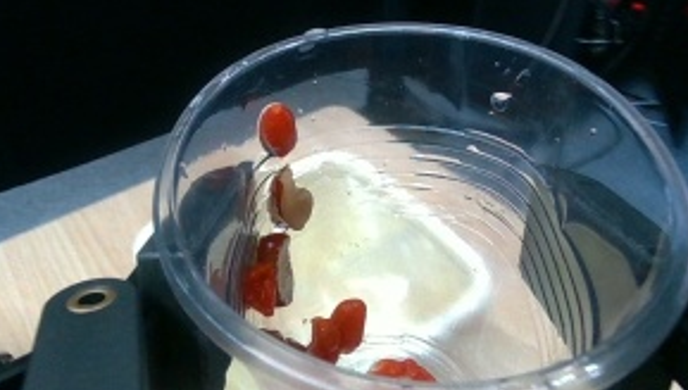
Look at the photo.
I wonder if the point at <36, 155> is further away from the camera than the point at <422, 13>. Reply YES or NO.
NO
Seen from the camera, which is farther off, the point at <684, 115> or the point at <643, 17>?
the point at <643, 17>
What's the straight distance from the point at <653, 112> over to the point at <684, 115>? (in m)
0.34 m
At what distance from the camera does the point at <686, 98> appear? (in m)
1.43 m
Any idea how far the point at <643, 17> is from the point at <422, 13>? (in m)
0.77 m
